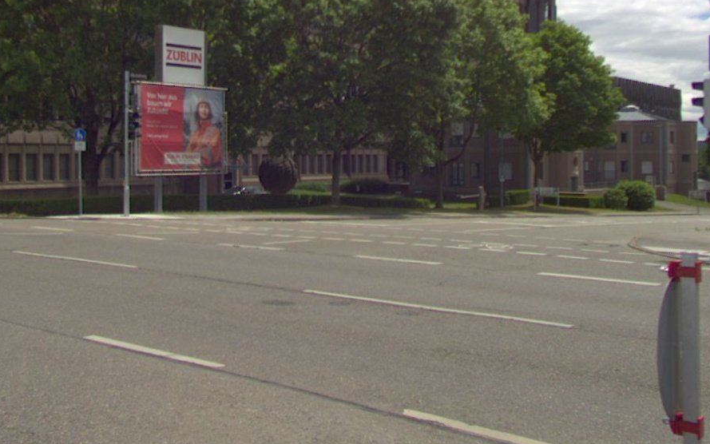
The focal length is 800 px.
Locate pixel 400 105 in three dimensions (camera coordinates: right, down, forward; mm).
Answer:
(1710, -4292, 30342)

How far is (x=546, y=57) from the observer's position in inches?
1555

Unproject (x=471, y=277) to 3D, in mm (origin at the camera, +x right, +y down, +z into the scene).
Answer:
(1492, 684, 10821)

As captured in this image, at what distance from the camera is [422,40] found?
30.7m

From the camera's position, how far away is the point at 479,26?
3785cm

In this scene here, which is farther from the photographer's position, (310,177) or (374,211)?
(310,177)

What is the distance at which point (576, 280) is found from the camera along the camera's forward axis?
424 inches

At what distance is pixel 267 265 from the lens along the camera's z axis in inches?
457

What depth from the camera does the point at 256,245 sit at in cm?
1486

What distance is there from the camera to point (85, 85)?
36262 millimetres

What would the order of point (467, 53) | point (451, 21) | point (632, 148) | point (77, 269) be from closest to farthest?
1. point (77, 269)
2. point (451, 21)
3. point (467, 53)
4. point (632, 148)

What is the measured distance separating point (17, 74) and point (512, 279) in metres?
27.8

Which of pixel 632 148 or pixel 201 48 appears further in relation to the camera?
pixel 632 148

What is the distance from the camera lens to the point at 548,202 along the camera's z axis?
55.4 meters

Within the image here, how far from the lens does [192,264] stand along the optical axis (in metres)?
11.5

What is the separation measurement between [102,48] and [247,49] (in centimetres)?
620

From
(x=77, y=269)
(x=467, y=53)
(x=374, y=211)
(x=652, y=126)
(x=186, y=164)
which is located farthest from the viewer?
(x=652, y=126)

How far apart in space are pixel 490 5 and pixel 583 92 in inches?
423

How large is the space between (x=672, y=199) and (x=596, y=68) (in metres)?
31.3

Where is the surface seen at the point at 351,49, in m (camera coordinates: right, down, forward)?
(-0.17, -7.49, 35.47)

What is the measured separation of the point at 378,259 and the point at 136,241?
5207mm

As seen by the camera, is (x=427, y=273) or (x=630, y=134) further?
(x=630, y=134)

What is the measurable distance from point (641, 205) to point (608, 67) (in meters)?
12.2
